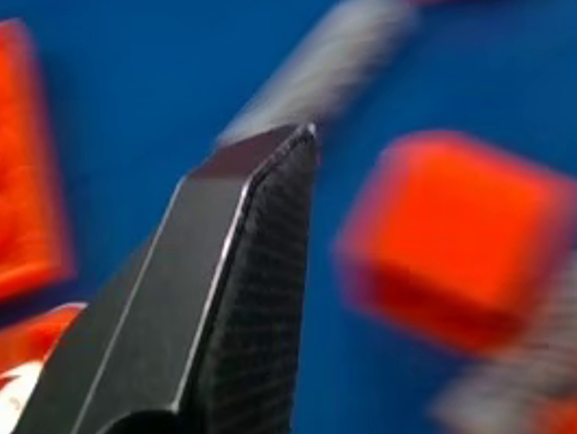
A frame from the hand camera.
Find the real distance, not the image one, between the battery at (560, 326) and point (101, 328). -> 10.1 cm
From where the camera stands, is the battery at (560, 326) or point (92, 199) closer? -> the battery at (560, 326)
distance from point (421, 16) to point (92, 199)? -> 8.1 cm
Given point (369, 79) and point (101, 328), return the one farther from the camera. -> point (369, 79)
